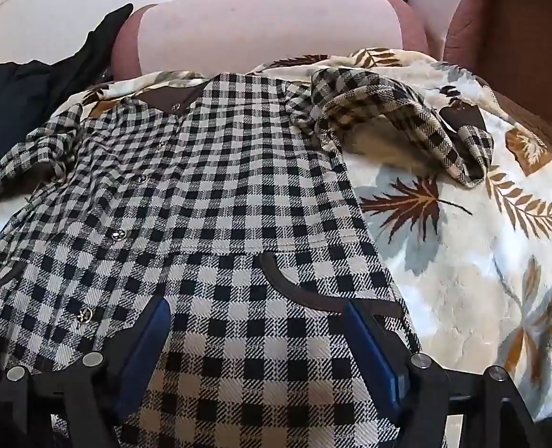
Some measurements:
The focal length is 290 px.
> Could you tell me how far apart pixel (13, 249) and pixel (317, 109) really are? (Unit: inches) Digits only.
15.8
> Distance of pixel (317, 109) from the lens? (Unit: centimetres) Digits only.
33.3
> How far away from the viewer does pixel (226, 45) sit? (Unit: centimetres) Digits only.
55.4
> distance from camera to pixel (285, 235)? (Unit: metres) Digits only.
0.241
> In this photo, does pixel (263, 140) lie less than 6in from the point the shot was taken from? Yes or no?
No
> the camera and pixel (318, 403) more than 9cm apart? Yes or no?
Yes
